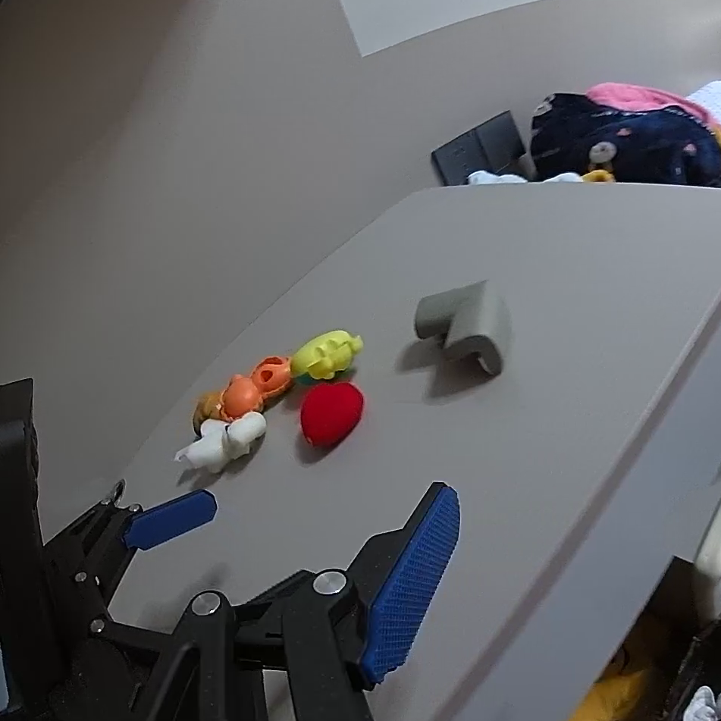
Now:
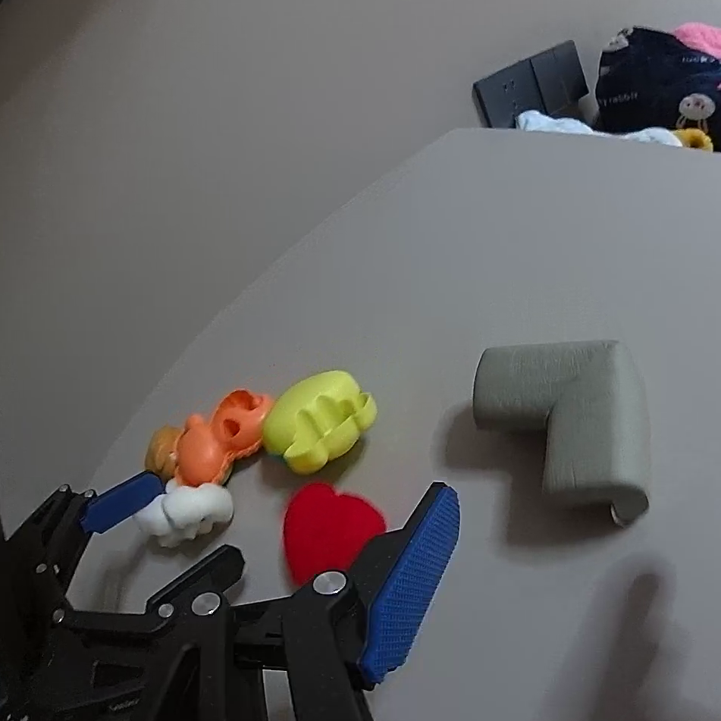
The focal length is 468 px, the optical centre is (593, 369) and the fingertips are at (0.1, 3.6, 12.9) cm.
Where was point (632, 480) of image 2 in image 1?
[486, 334]
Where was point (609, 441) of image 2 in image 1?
[476, 320]
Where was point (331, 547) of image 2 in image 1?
[333, 415]
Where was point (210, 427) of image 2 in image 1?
[249, 378]
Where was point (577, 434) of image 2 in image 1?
[461, 320]
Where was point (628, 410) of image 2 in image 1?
[490, 309]
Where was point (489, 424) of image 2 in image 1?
[423, 332]
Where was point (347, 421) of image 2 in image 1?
[344, 345]
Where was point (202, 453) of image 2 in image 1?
[242, 396]
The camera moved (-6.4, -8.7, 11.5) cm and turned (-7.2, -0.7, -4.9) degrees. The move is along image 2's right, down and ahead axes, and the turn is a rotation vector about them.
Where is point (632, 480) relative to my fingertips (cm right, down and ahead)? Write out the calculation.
In image 1: (486, 334)
Lens distortion: small
With the camera's turn undone = (486, 334) rotated by (7.2, 0.7, 4.9) degrees = (496, 265)
Shift in y = 265 - 480 = -215 px
Pixels from centre = 265 - 369 = -104 px
Depth = (focal length · move down - pixels from centre · move ahead) / shift = (468 · (-8.7) - (-104) · 11.5) / (-215) = (-4071.6 - (-1196)) / (-215) = -2875.6 / (-215) = 13.4 cm
Right of the camera = (x - centre x) · depth / focal length = (632 - 593) · 13.4 / 468 = 1.1 cm
Down from the camera = (y - centre y) · depth / focal length = (480 - 369) · 13.4 / 468 = 3.2 cm
Offset = (right, down, depth) - fingertips = (1.1, 3.2, 13.4) - (0.1, 3.6, 12.9) = (1.0, -0.4, 0.5) cm
Between the fingers? yes
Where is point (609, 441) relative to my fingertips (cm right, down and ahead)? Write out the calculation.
In image 1: (476, 320)
Lens distortion: small
With the camera's turn undone = (476, 320) rotated by (7.2, 0.7, 4.9) degrees = (487, 250)
Shift in y = 250 - 441 = -191 px
Pixels from centre = 250 - 369 = -119 px
Depth = (focal length · move down - pixels from centre · move ahead) / shift = (468 · (-8.7) - (-119) · 11.5) / (-191) = (-4071.6 - (-1368.5)) / (-191) = -2703.1 / (-191) = 14.2 cm
Right of the camera = (x - centre x) · depth / focal length = (609 - 593) · 14.2 / 468 = 0.5 cm
Down from the camera = (y - centre y) · depth / focal length = (441 - 369) · 14.2 / 468 = 2.2 cm
Offset = (right, down, depth) - fingertips = (0.5, 2.2, 14.2) - (0.1, 3.6, 12.9) = (0.4, -1.4, 1.3) cm
Between the fingers? no
